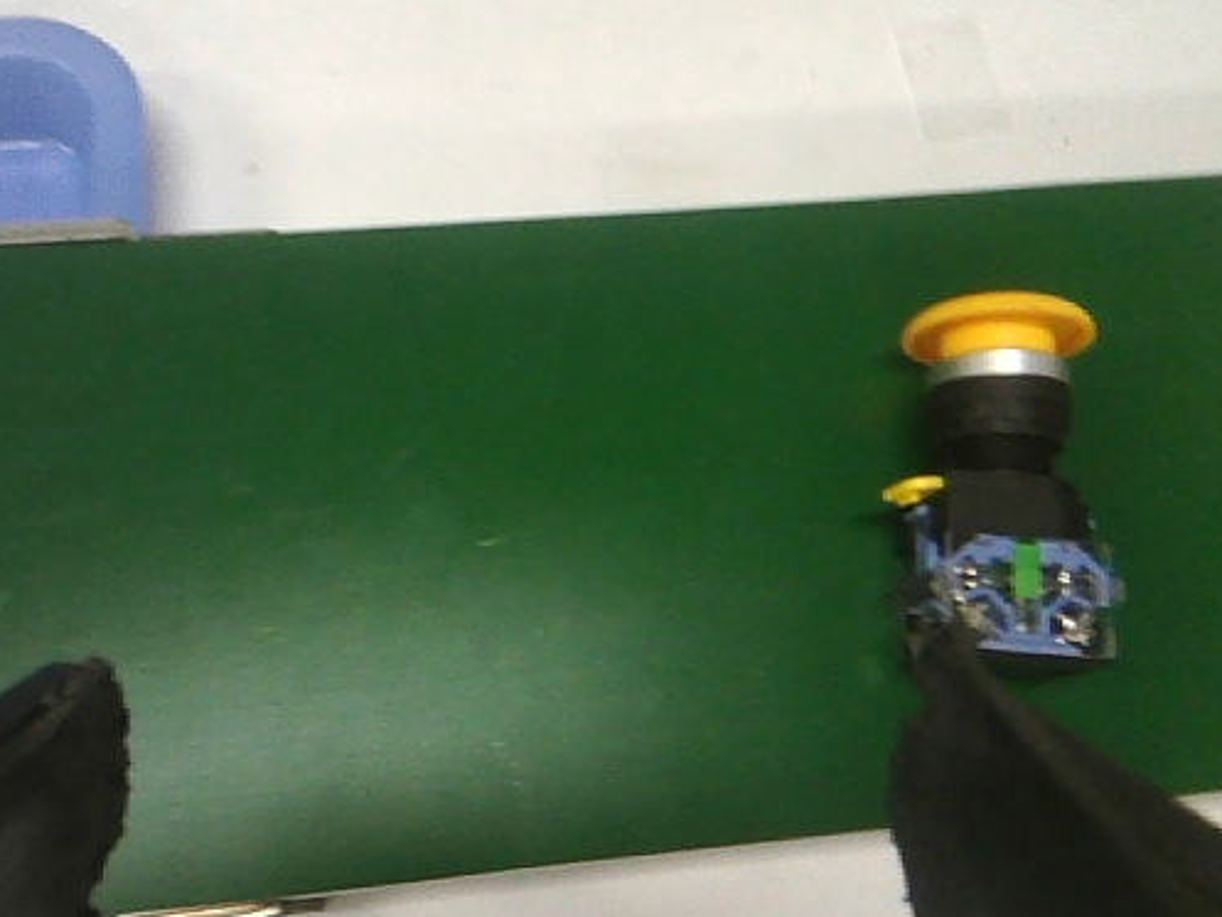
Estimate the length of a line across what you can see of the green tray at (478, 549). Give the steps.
Real size ≈ 14.5 cm
Opposite edges: (511, 226), (547, 861)
Size in the image = √((547 - 511)² + (861 - 226)²) = 636 px
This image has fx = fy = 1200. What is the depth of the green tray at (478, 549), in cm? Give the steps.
Depth = focal length · real size / size in the image = 1200 · 14.5 / 636 = 27.4 cm
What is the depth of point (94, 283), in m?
0.278
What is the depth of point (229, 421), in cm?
27.0
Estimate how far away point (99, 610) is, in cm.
25.4
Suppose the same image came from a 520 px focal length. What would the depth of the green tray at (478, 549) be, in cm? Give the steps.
Depth = focal length · real size / size in the image = 520 · 14.5 / 636 = 11.9 cm
